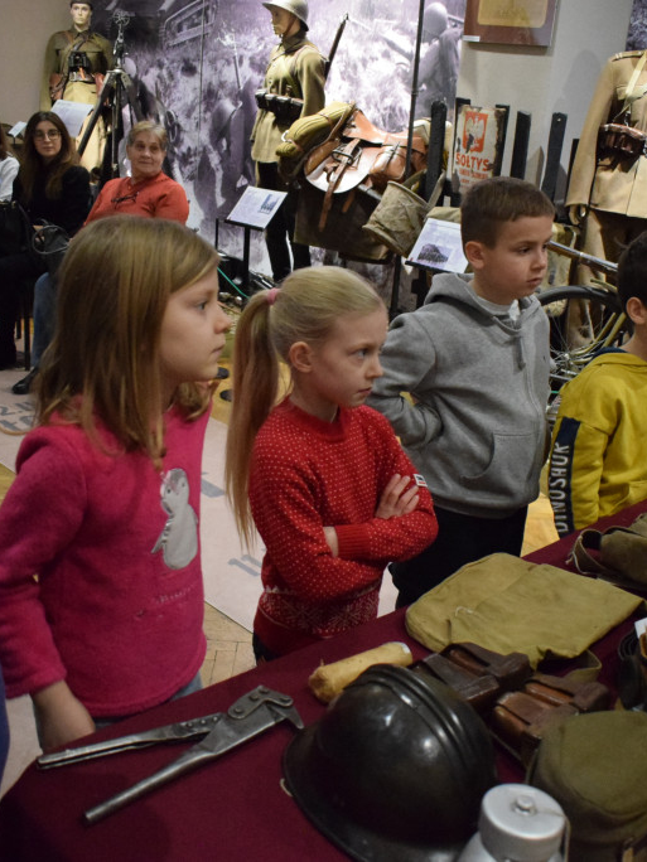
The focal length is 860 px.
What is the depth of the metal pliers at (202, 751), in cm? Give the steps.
Edges: (40, 768), (278, 692)
Real size across the view ≈ 33.0 cm
Size in pixels = √((278 - 40)² + (768 - 692)²) = 250 px
Distance from the camera = focal length × real size / size in pixels = 860 × 33.0 / 250 = 113.5 cm
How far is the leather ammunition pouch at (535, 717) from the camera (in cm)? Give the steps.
Edges: (504, 747), (597, 680)
Real size across the view ≈ 15.7 cm
Size in pixels = √((597 - 504)² + (747 - 680)²) = 115 px
Distance from the camera = focal length × real size / size in pixels = 860 × 15.7 / 115 = 117.4 cm
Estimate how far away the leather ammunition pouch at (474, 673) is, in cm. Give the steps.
Edges: (417, 664), (532, 672)
Real size across the view ≈ 16.6 cm
Size in pixels = √((532 - 417)² + (672 - 664)²) = 115 px
Distance from the camera = focal length × real size / size in pixels = 860 × 16.6 / 115 = 124.1 cm
